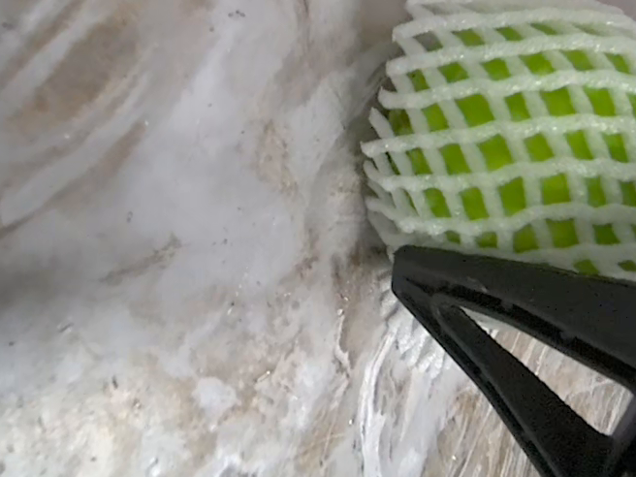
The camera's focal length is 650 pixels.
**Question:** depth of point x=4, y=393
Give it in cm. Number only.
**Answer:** 11

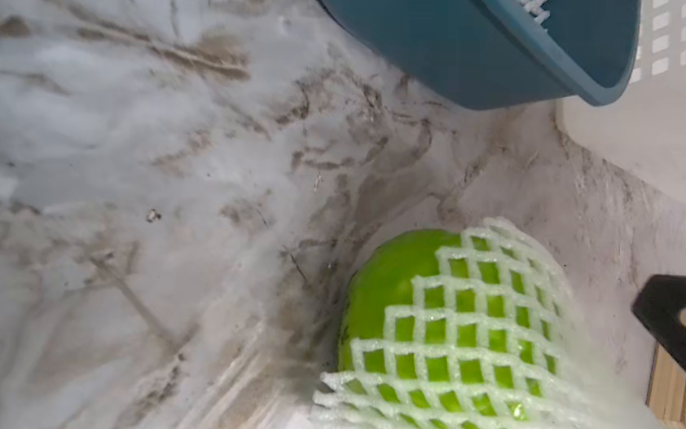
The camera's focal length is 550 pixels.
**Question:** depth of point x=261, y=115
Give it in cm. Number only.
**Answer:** 18

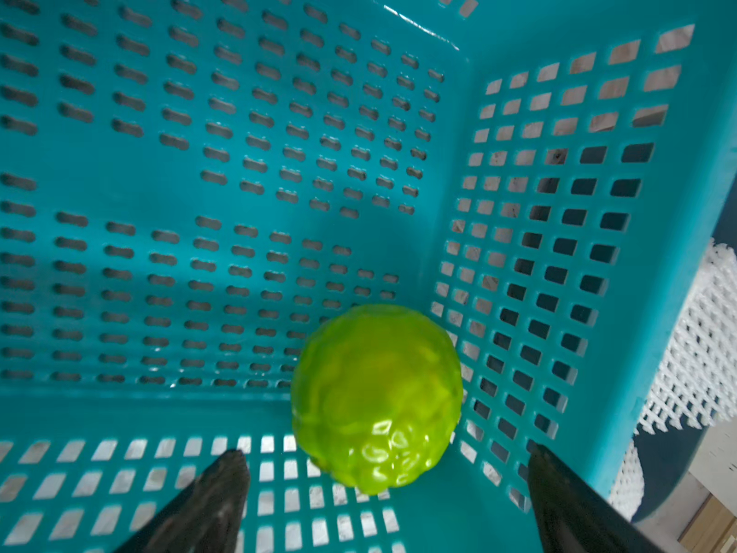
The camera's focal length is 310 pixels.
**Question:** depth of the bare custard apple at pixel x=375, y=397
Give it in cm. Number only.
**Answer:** 11

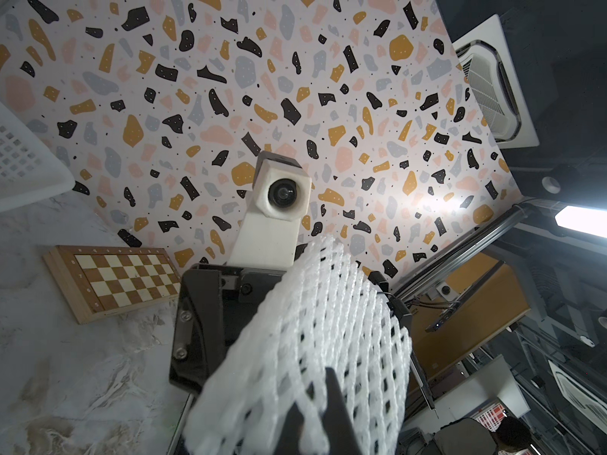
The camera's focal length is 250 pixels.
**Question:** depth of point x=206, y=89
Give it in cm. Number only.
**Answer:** 61

